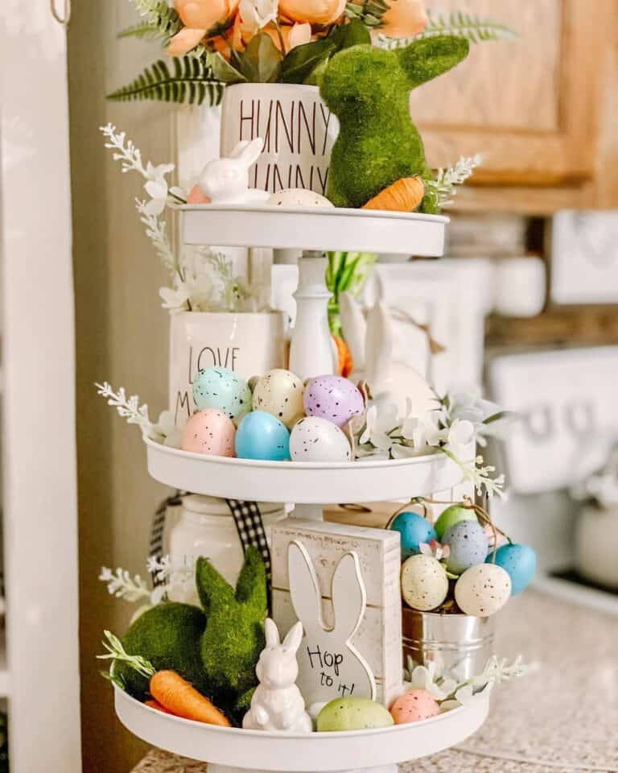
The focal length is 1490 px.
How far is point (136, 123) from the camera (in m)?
1.49
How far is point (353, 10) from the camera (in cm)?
126.1
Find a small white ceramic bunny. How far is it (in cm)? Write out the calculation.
Pixel: (381, 358)
Edge pixels: (340, 295), (421, 413)
Span in pixels = √((421 − 340)² + (413 − 295)²) = 143 px
Real span ≈ 12.6 cm
Distance = focal length × real span / span in pixels = 1490 × 12.6 / 143 = 131.3 cm
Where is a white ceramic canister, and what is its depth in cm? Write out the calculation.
Pixel: (215, 532)
Edge pixels: (168, 535), (285, 516)
Span in pixels = √((285 − 168)² + (535 − 516)²) = 119 px
Real span ≈ 10.9 cm
Distance = focal length × real span / span in pixels = 1490 × 10.9 / 119 = 136.5 cm
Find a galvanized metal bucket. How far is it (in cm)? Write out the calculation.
Pixel: (448, 641)
Edge pixels: (403, 633), (492, 649)
Span in pixels = √((492 − 403)² + (649 − 633)²) = 90 px
Real span ≈ 7.7 cm
Distance = focal length × real span / span in pixels = 1490 × 7.7 / 90 = 127.5 cm
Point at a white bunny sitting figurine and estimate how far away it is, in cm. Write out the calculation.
Pixel: (278, 685)
Edge pixels: (273, 621), (277, 729)
Span in pixels = √((277 − 273)² + (729 − 621)²) = 108 px
Real span ≈ 8.5 cm
Distance = focal length × real span / span in pixels = 1490 × 8.5 / 108 = 117.3 cm
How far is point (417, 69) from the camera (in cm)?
119.3
